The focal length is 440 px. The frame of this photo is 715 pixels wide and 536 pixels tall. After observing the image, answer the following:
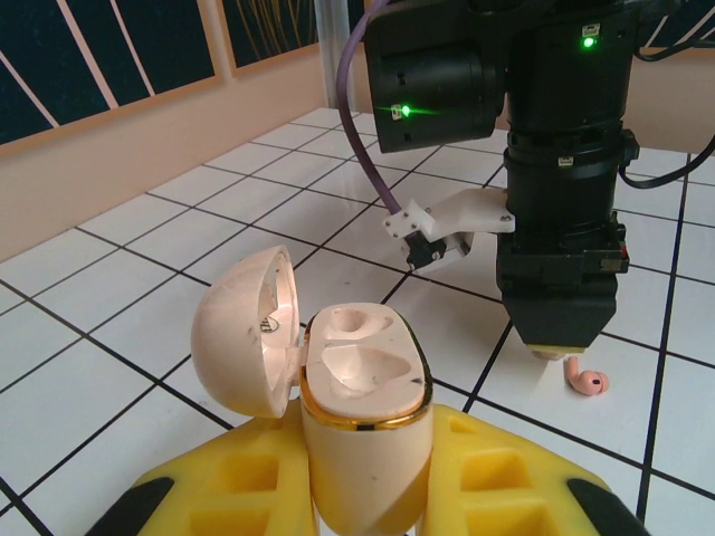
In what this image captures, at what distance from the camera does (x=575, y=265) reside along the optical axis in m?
0.23

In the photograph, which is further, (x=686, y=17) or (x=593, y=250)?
(x=686, y=17)

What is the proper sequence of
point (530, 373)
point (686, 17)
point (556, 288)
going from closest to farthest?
1. point (556, 288)
2. point (530, 373)
3. point (686, 17)

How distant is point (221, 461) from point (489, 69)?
199 mm

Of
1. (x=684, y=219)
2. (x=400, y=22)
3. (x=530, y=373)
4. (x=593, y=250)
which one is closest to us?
(x=400, y=22)

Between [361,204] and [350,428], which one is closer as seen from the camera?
[350,428]

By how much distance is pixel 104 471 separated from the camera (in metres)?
0.27

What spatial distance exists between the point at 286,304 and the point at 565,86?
179mm

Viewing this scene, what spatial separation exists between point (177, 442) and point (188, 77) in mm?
511

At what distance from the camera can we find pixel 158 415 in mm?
297

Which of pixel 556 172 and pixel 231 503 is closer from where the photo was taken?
pixel 231 503

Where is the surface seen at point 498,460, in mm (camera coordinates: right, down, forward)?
(23, 31, 70)

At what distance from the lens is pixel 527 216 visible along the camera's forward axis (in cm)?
24.6

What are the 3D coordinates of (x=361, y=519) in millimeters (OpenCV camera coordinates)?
(1, 40, 70)

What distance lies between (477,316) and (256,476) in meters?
0.30

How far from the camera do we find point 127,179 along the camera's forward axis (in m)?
0.57

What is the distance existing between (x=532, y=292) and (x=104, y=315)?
13.90 inches

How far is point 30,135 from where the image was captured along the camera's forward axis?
18.42 inches

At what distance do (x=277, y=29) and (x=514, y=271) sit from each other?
651 millimetres

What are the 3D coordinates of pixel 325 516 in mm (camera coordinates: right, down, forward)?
(-5, 41, 73)

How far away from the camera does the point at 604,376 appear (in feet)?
0.94

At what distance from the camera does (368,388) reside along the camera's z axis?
0.256ft

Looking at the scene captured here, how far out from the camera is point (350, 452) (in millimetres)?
65
